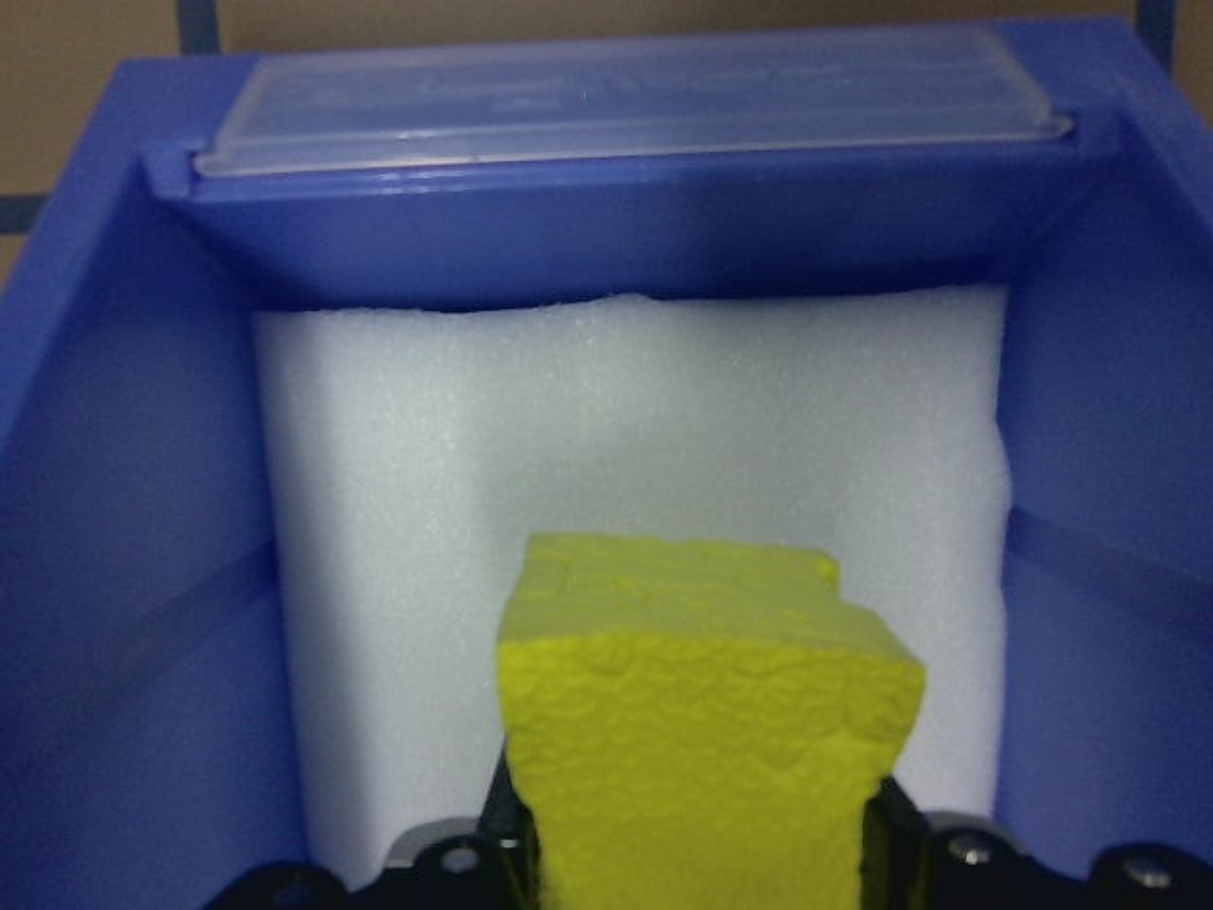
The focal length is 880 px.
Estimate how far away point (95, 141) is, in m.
0.157
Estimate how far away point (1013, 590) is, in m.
0.205
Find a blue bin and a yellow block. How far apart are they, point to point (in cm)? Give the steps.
Blue bin: pixel (148, 785), depth ≈ 15.3 cm
Yellow block: pixel (706, 711), depth ≈ 12.4 cm
Offset in the image plane ≈ 9.7 cm
Depth offset = 15.3 - 12.4 = 2.9 cm
Total distance = √(offset in the image plane² + depth offset²) = √(9.7² + 2.9²) = 10.1 cm
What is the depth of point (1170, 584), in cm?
15.5
